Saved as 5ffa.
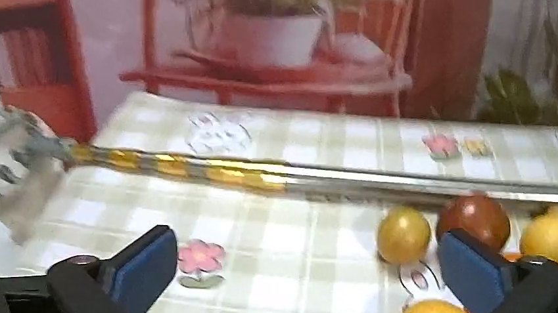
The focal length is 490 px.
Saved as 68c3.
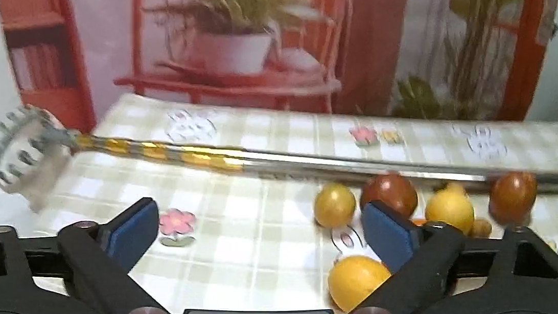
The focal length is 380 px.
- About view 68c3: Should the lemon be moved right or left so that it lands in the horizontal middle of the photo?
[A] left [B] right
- [A]
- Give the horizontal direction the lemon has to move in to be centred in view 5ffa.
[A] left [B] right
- [A]
